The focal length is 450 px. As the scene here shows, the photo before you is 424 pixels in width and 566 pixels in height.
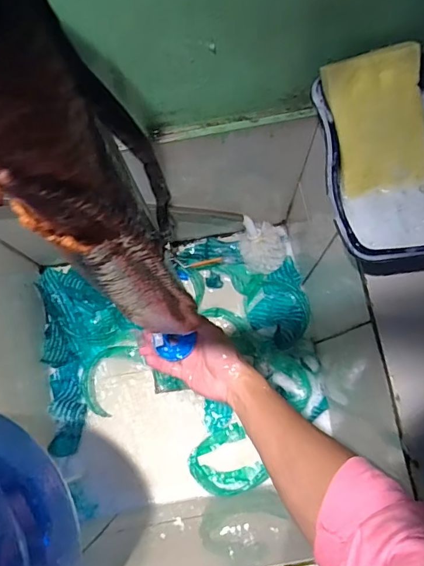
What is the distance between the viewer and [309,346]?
806 millimetres

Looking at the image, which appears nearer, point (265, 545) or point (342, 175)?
point (342, 175)

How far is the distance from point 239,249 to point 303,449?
46.8 cm

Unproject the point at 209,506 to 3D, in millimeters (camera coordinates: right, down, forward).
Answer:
(-5, 382, 763)

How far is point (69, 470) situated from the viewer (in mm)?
784

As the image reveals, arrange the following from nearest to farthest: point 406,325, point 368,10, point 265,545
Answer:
point 406,325, point 368,10, point 265,545

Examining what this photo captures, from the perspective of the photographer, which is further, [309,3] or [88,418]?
[88,418]

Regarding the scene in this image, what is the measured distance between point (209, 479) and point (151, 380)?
201 mm

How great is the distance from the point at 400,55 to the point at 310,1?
0.38 metres

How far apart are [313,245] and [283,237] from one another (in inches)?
2.86

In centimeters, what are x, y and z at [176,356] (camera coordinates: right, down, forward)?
(-4.7, 9.7, 59.0)

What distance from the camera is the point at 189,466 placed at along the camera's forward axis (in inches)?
31.01

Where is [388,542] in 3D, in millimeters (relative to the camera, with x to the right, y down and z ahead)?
(125, 184, 314)

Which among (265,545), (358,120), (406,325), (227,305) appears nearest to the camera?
(358,120)

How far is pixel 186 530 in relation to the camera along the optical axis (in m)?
0.75

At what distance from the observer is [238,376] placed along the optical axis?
0.53 meters

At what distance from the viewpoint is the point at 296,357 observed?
0.81 metres

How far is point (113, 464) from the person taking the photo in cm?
79.8

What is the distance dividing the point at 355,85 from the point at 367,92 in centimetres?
1.3

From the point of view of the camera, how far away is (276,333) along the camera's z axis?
2.694ft

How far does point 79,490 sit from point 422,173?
723mm

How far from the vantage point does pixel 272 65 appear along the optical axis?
2.550ft
